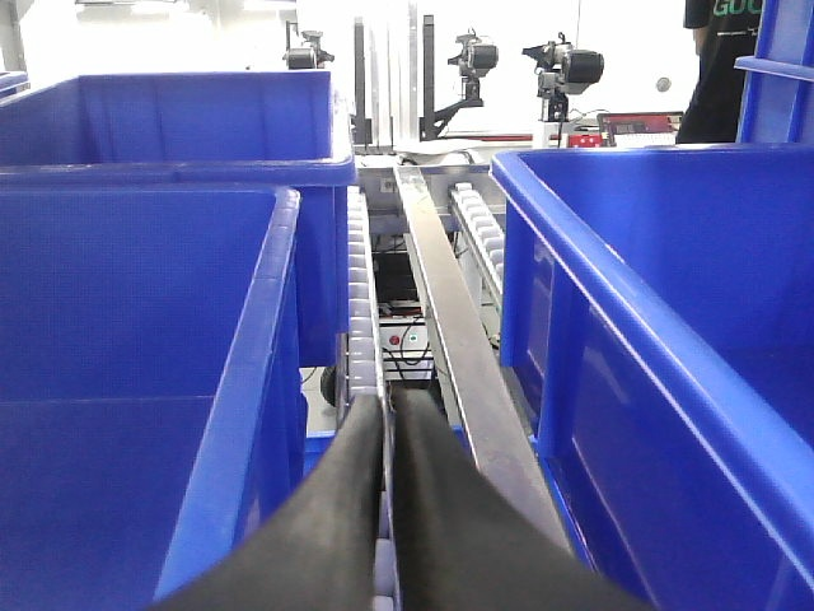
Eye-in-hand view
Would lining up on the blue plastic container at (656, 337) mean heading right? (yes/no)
yes
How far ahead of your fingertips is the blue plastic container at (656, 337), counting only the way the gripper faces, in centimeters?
9.0 cm forward.
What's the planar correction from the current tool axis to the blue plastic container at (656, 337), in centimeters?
9.0 cm right, 2.6 cm down.
